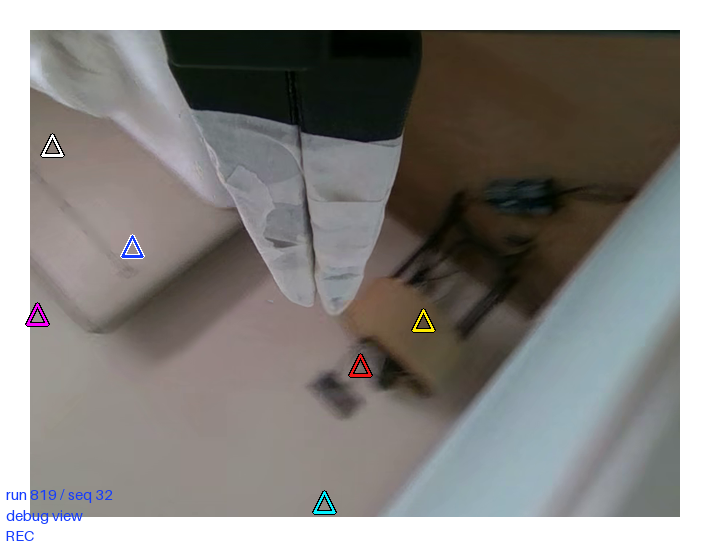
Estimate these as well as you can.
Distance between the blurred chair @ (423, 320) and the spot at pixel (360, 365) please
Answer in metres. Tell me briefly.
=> 0.42 m or so.
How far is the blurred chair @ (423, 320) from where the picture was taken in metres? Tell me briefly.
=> Looks like 1.62 m.
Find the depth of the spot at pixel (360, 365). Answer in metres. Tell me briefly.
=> It's roughly 1.91 m from the lens.
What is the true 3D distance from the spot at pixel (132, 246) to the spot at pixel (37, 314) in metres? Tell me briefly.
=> Close to 0.45 m.
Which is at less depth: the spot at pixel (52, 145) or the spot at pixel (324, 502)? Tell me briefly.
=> The spot at pixel (324, 502) is in front.
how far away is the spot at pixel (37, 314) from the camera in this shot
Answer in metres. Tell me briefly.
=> 1.91 m.
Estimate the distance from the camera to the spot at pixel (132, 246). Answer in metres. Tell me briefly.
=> About 2.01 m from the camera.
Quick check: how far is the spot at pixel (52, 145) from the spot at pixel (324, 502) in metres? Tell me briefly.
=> Somewhere around 1.99 m.
